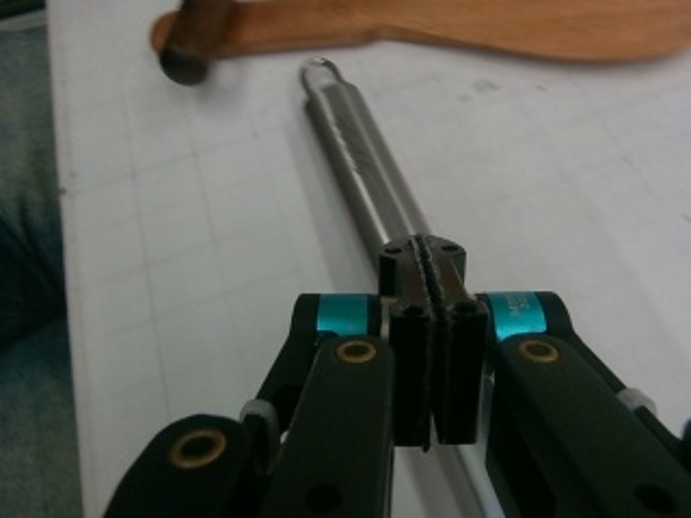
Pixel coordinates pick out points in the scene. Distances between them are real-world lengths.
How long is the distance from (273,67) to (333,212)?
7.3 cm

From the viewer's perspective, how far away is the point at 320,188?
0.164m

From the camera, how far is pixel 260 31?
7.40 inches

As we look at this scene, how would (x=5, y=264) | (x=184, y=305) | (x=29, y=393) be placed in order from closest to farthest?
(x=184, y=305)
(x=29, y=393)
(x=5, y=264)

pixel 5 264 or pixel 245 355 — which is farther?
pixel 5 264

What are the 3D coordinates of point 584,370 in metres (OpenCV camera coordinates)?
(0.031, 0.015, 0.060)

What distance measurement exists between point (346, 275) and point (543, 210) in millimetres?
68

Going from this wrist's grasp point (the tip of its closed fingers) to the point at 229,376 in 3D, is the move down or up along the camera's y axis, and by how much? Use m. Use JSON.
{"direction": "down", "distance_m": 0.029}

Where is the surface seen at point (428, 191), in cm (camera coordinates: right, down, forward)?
(2.9, -2.3, 15.9)

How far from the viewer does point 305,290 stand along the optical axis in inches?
5.89

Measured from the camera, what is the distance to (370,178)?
153 millimetres

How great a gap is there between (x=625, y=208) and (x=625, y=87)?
0.172 feet

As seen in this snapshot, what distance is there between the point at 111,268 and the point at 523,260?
136 millimetres

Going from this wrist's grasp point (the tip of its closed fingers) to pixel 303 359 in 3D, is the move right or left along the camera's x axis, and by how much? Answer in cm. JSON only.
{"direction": "left", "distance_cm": 2.1}

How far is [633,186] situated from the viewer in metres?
0.151

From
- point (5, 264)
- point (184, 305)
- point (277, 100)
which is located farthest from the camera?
point (5, 264)

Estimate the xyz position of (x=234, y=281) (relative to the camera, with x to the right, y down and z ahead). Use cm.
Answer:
(-3.6, 0.7, 15.4)

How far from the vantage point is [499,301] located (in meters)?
0.076

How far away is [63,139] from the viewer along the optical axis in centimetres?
18.8

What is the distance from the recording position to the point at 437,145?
6.55 inches

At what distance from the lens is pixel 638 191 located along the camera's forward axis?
5.90 inches

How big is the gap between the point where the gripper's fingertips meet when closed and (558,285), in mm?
58

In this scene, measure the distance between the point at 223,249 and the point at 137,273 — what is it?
0.030 meters

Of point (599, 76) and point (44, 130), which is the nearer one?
point (599, 76)

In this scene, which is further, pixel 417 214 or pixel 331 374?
pixel 417 214

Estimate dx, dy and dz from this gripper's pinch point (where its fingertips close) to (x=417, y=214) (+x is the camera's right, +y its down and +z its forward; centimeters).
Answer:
(0.9, -2.0, 3.7)

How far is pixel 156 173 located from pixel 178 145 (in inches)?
0.54
